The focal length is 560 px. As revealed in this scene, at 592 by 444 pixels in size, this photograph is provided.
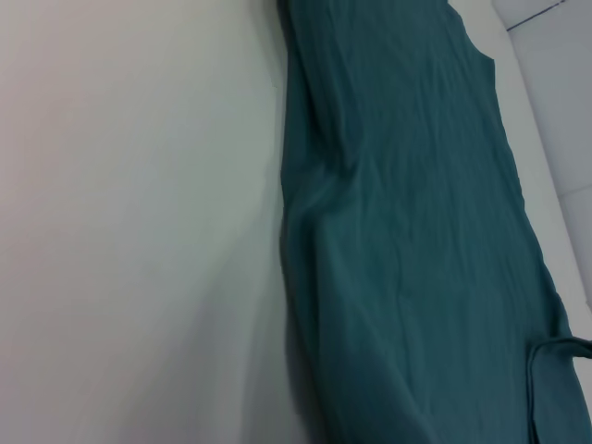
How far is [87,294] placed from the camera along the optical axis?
16.4 centimetres

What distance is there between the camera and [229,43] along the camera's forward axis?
0.271 m

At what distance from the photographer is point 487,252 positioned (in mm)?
494

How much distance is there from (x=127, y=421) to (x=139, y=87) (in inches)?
4.63

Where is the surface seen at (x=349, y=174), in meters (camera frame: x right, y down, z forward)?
(0.030, -0.026, 0.285)

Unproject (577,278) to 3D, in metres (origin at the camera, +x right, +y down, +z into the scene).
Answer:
(0.428, 0.080, 0.848)

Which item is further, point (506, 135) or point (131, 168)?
point (506, 135)

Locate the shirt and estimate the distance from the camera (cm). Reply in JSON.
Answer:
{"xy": [416, 240], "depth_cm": 37.1}

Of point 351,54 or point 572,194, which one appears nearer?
point 351,54

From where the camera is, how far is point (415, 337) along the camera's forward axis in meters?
0.319

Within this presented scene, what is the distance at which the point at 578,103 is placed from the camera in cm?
97.5

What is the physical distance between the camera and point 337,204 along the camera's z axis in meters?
0.273

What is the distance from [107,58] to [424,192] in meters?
0.273

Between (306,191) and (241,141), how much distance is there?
0.041 meters

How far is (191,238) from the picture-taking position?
205 mm

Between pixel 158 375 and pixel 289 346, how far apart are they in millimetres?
70

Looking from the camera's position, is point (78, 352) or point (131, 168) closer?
point (78, 352)

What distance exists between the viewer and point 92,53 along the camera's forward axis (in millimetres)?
196
